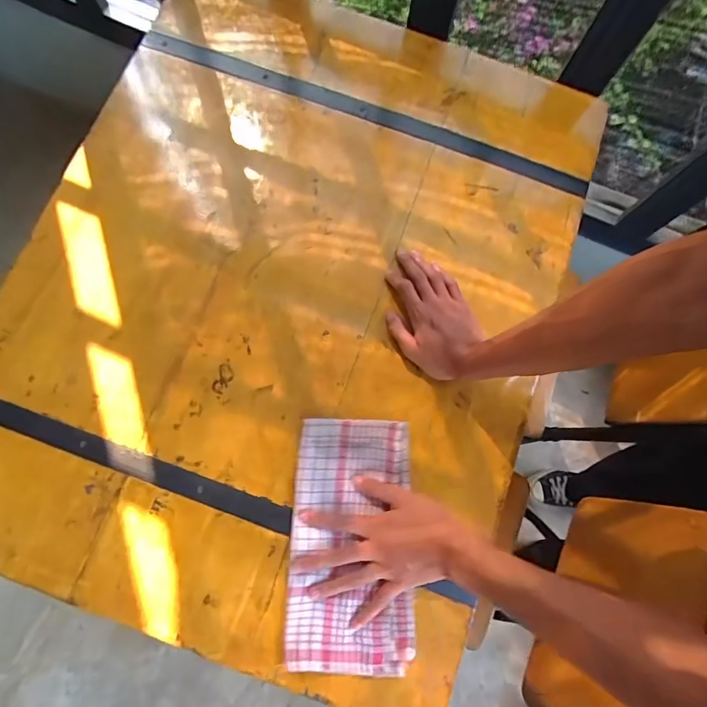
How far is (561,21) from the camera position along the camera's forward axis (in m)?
0.98

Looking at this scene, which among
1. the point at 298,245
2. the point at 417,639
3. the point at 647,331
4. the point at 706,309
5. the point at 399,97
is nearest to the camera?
the point at 706,309

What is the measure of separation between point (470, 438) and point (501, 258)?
0.25 metres

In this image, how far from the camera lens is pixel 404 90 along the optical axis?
26.15 inches

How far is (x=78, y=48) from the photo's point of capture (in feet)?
4.02

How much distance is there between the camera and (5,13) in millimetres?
1173

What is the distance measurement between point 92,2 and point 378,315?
113.7 centimetres

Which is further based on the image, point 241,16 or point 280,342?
point 241,16

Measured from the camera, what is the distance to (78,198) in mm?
597

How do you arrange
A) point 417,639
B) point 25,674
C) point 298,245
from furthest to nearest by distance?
1. point 25,674
2. point 298,245
3. point 417,639

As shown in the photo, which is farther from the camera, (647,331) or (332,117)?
(332,117)

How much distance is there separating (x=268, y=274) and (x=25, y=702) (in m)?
1.34

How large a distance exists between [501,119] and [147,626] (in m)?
0.82

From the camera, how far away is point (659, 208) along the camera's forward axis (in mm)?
917

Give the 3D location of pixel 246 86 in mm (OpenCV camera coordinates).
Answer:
(-157, -389, 644)

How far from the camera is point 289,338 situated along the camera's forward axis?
1.873 feet

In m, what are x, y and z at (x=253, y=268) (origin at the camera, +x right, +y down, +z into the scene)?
(-0.134, -0.114, 0.588)

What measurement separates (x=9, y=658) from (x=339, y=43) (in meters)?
1.72

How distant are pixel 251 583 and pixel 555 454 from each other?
3.577 ft

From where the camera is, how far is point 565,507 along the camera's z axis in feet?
4.12

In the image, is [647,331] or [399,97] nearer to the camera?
[647,331]

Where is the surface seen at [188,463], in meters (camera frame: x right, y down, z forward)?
(-0.200, 0.133, 0.525)

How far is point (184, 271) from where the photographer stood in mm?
571
